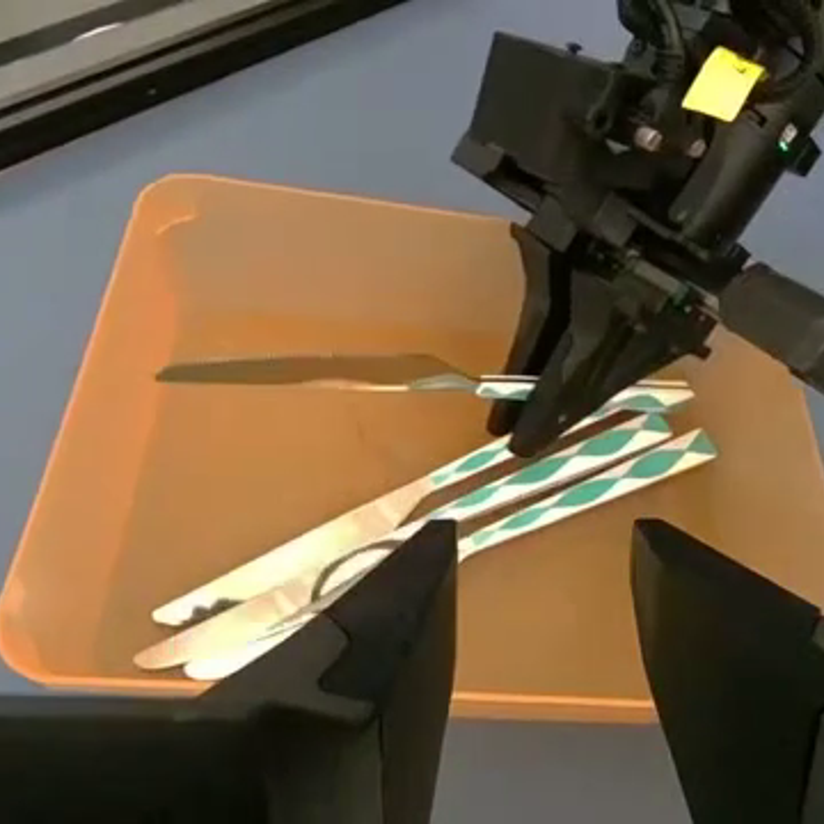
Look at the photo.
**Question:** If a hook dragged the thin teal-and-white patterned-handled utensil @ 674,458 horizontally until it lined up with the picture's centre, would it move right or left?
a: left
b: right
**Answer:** a

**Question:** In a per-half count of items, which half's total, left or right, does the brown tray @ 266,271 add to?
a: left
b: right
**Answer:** a

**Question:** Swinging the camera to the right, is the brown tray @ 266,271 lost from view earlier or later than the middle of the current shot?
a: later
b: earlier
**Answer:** b

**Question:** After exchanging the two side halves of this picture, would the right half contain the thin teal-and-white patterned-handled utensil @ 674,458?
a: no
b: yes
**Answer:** a

